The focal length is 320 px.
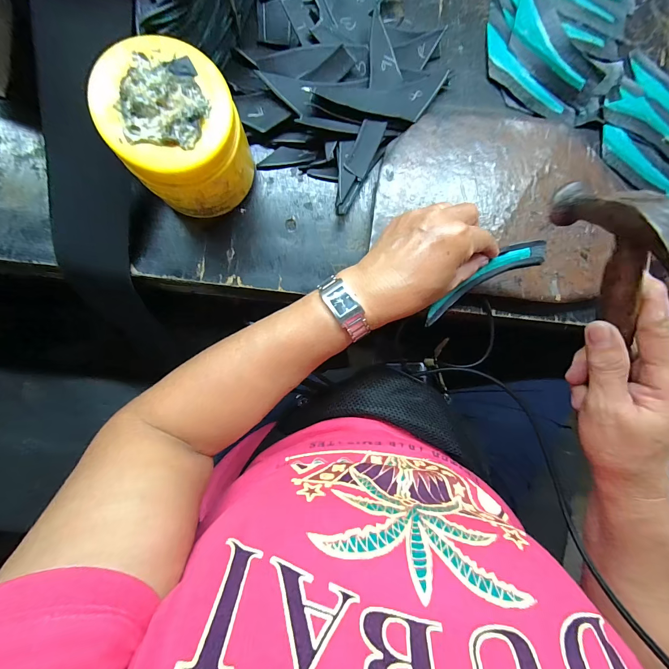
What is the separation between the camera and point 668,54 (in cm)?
33.9

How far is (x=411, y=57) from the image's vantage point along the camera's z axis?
313 mm

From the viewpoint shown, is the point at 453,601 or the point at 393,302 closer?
the point at 453,601

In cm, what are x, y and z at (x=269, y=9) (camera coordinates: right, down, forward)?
(-6.4, -31.9, 31.7)

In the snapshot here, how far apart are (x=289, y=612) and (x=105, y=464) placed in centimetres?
15.2

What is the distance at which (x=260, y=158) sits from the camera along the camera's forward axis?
32.1cm

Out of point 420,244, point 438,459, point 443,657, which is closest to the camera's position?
point 443,657

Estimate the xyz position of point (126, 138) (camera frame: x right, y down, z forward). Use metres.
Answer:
(-0.139, -0.131, 0.215)

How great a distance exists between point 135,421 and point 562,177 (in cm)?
43.4

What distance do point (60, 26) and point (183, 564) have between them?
387 mm

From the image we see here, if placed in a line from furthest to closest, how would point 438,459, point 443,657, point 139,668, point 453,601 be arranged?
point 438,459 > point 453,601 > point 443,657 > point 139,668

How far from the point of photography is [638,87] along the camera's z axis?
0.33 m

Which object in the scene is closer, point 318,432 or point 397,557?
point 397,557

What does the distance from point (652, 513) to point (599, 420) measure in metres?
0.08

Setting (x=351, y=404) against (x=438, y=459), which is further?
(x=351, y=404)

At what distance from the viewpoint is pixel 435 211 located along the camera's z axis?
24.2 cm

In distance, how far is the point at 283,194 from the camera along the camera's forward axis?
32.0 centimetres

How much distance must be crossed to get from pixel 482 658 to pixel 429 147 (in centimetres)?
36.6

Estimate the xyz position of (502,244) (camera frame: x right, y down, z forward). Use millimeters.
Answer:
(162, -87, 311)

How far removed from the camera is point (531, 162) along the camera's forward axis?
31.5cm

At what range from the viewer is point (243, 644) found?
13.3cm

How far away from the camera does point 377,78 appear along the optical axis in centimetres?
29.5

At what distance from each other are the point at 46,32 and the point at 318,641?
0.42 metres
